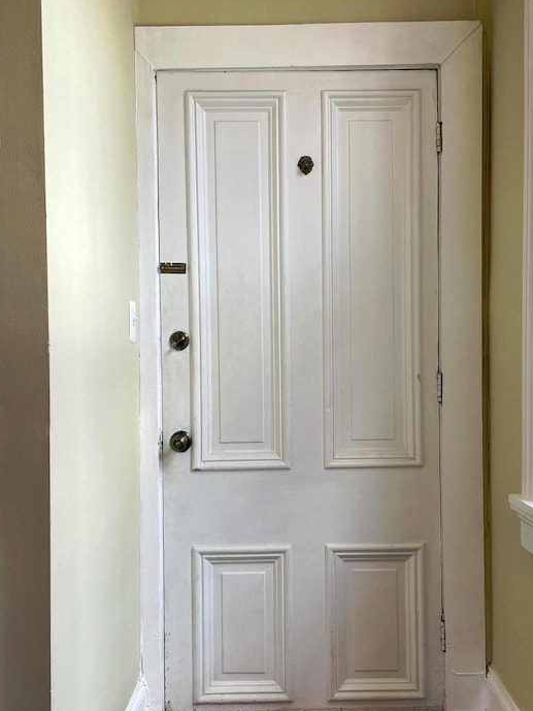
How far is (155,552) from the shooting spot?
1.86 metres

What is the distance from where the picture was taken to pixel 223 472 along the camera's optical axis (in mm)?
1875

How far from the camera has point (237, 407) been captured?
1.88 m

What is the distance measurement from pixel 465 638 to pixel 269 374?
1006mm

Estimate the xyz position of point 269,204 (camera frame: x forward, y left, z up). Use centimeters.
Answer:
(188, -1, 46)

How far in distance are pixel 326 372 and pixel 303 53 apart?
0.96m

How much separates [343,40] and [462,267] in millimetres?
768

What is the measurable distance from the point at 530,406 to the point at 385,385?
490mm

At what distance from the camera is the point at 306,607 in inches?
72.9

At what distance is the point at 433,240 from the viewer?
1847 millimetres

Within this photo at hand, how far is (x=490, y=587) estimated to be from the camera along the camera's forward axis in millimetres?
1816

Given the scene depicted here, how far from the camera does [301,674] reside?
1845mm

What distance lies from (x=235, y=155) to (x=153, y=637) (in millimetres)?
1493

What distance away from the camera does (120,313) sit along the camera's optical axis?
1660mm

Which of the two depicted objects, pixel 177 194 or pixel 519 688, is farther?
pixel 177 194

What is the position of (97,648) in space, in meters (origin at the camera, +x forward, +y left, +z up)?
(1.42, 0.39, -0.68)

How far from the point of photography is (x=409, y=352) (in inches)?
73.0

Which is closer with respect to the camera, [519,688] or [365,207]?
[519,688]

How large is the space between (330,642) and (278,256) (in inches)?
47.2

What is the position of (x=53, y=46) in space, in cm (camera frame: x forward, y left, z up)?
(121, 41, 60)
